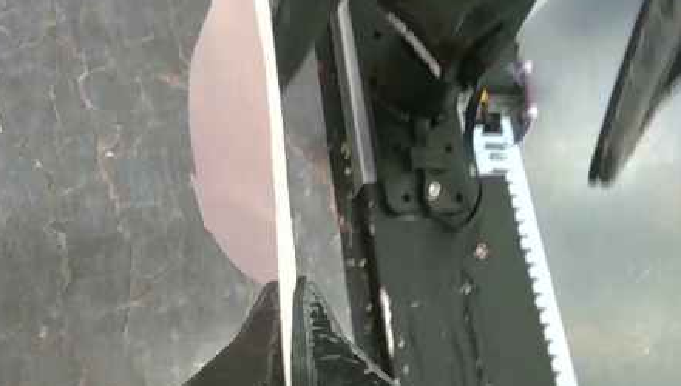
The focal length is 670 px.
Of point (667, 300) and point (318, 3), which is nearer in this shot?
point (318, 3)

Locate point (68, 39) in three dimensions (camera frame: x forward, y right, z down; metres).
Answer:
(0.463, -0.193, -0.109)

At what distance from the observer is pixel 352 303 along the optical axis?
44.0cm

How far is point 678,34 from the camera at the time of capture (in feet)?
0.465

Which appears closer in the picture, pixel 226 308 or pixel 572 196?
pixel 226 308

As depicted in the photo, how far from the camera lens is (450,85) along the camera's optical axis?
456 mm

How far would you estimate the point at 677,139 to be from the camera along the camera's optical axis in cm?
57.2

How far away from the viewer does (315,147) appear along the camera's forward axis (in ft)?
1.575

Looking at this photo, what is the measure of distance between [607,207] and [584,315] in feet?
0.309

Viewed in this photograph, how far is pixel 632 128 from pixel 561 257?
0.364 metres

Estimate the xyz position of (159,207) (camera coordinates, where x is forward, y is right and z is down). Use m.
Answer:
(0.428, -0.118, 0.010)

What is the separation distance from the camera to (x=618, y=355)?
0.469m

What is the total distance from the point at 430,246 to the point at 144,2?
27.6cm

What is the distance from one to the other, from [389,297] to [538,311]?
0.351ft

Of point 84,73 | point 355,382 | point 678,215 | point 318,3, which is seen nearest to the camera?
point 355,382

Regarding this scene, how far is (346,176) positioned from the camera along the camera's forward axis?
47.8 centimetres

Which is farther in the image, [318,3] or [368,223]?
[368,223]

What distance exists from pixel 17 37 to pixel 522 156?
380 mm

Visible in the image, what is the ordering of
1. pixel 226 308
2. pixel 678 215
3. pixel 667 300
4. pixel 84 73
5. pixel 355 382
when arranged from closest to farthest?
pixel 355 382 → pixel 226 308 → pixel 84 73 → pixel 667 300 → pixel 678 215

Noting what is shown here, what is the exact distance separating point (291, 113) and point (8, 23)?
0.683 ft

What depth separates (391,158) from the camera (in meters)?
0.480

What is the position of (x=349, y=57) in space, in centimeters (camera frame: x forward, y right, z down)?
(51.4, 0.6, -10.3)

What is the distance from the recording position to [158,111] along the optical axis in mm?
458
